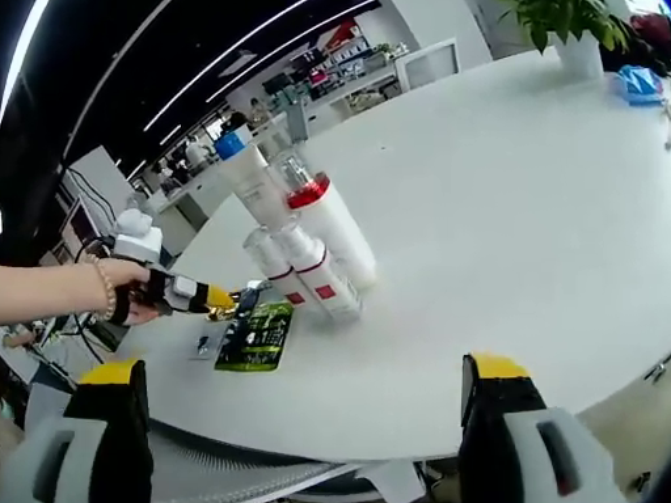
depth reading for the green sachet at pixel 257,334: 31.8 cm
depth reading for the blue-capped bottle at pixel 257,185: 25.3 cm
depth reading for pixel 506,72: 62.4 cm
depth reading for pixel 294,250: 22.2 cm
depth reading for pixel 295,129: 213.7 cm
